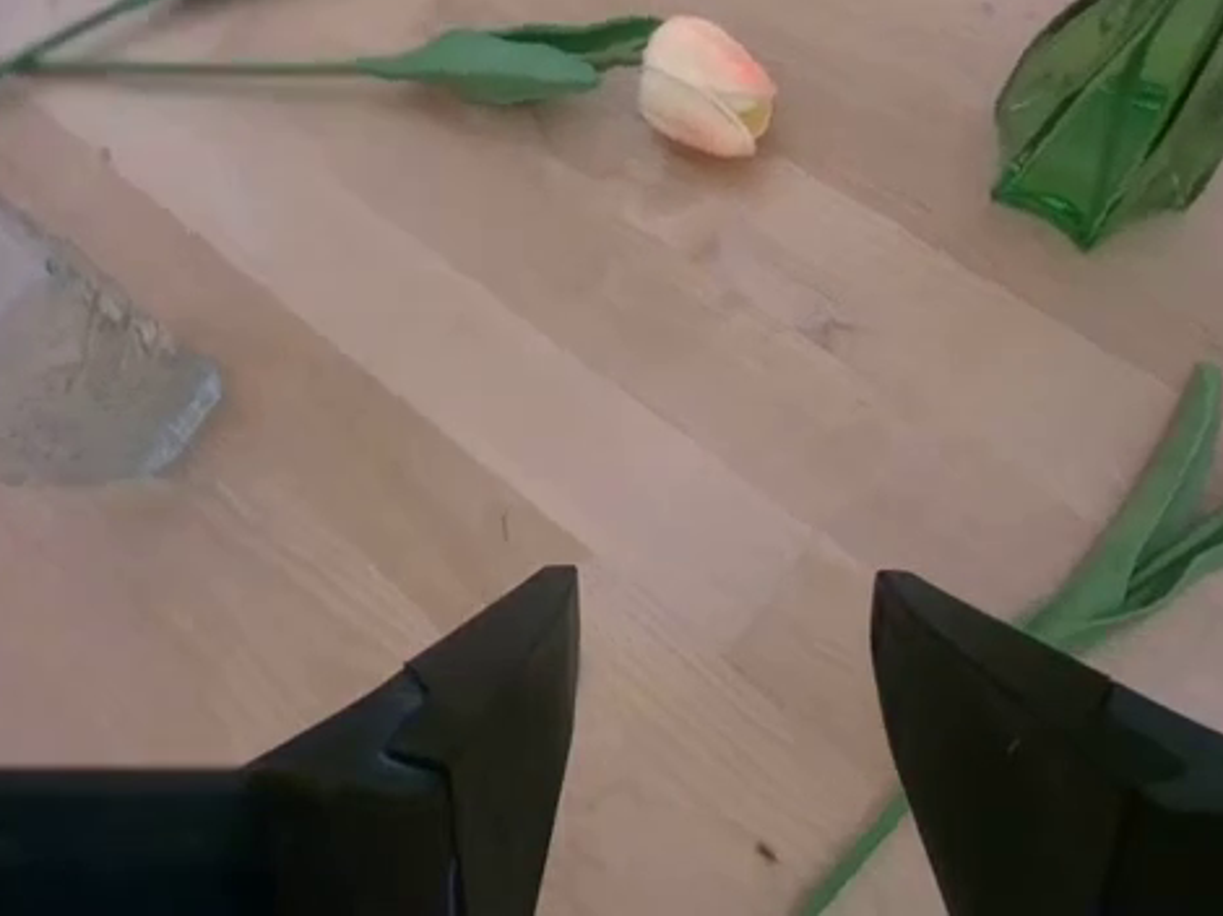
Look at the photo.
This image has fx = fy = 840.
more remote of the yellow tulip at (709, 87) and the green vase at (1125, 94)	the yellow tulip
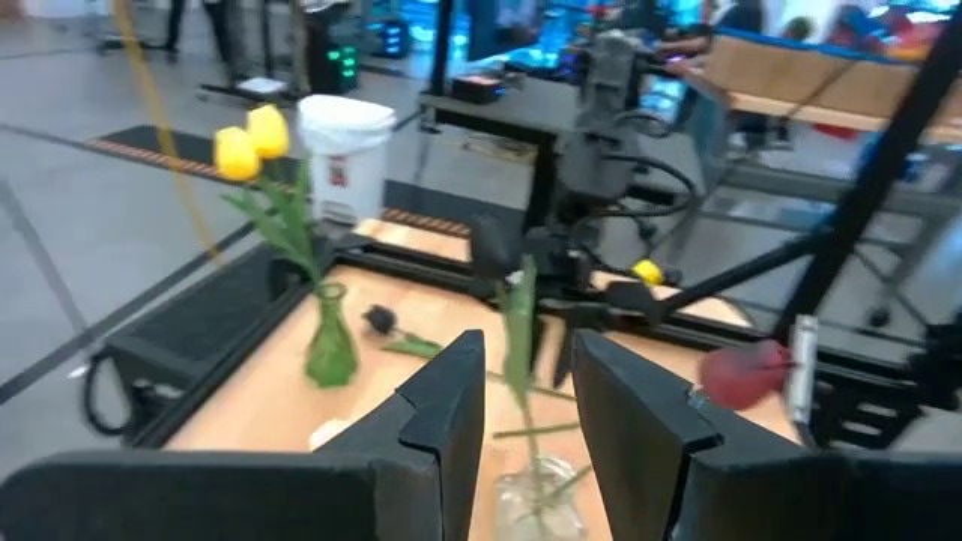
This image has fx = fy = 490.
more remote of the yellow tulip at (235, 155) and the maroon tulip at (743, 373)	the yellow tulip
